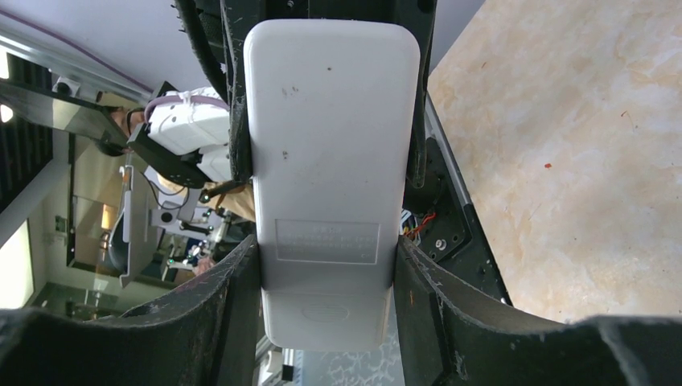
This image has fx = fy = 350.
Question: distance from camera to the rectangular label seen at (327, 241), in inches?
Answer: Around 5.2 in.

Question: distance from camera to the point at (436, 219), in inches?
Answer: Around 17.6 in.

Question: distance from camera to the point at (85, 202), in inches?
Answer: Around 149.5 in.

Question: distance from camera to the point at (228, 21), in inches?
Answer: Around 5.4 in.

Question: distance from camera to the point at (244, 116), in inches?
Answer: Around 4.6 in.

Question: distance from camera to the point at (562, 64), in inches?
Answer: Around 14.1 in.

